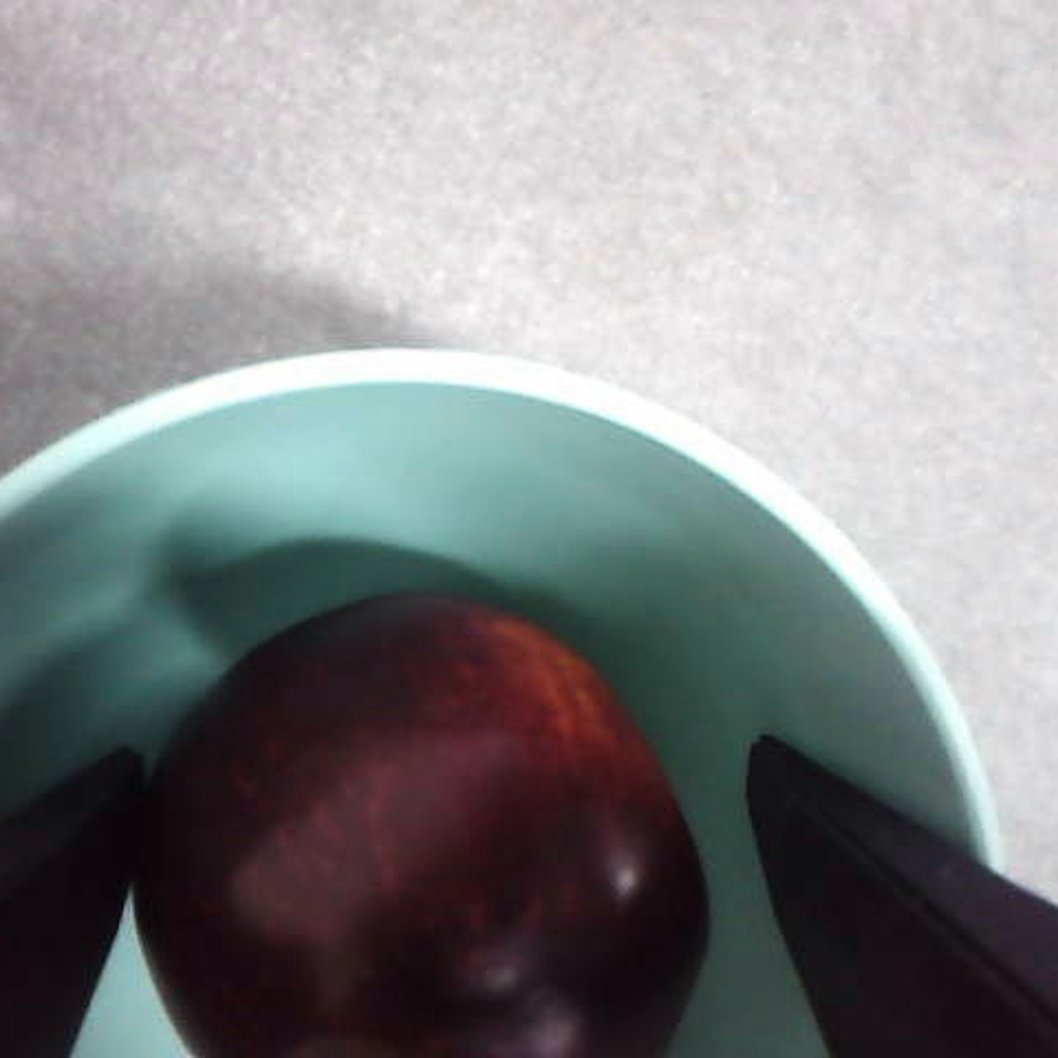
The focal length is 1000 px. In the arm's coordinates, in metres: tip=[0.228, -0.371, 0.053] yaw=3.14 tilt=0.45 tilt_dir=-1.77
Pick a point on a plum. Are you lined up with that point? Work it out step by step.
Plum: pixel (424, 825)
Where the gripper would land: (458, 770)
Error right in the picture ≈ -0.006 m
Error up in the picture ≈ -0.001 m
Picture right, in the arm's axes = (cos(yaw), sin(yaw)) = (cos(3.14), sin(3.14)) = (-1.000, 0.002)
Picture up, in the arm's axes = (-sin(yaw), cos(yaw)) = (-0.002, -1.000)
Move = error right * picture right + error up * picture up = -0.006 * (-1.000, 0.002) + (-0.001) * (-0.002, -1.000) = (0.006, 0.001) m
Goal = tip + move = (0.228, -0.371) + (0.006, 0.001) = (0.234, -0.370) m
Length of the move = sqrt(0.006^2 + 0.001^2) = 0.006 m
Lined up (within 0.02 m)? 0.006 < 0.02, so yes
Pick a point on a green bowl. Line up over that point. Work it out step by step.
Green bowl: pixel (393, 474)
Where the gripper would land: (458, 770)
Error right in the picture ≈ -0.008 m
Error up in the picture ≈ 0.037 m
Picture right, in the arm's axes = (cos(yaw), sin(yaw)) = (cos(3.14), sin(3.14)) = (-1.000, 0.002)
Picture up, in the arm's axes = (-sin(yaw), cos(yaw)) = (-0.002, -1.000)
Move = error right * picture right + error up * picture up = -0.008 * (-1.000, 0.002) + 0.037 * (-0.002, -1.000) = (0.008, -0.037) m
Goal = tip + move = (0.228, -0.371) + (0.008, -0.037) = (0.236, -0.408) m
Length of the move = sqrt(0.008^2 + (-0.037)^2) = 0.038 m
Lined up before moving (within 0.02 m)? 0.038 >= 0.02, so no
